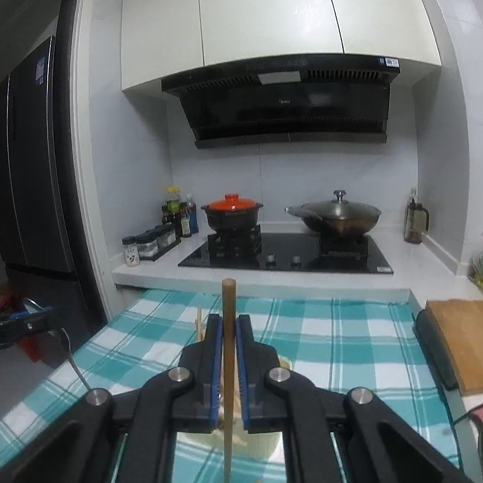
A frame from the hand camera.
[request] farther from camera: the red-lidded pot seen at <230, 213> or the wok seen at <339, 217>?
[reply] The red-lidded pot
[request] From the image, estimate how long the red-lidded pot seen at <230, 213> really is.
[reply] Approximately 8.0 inches
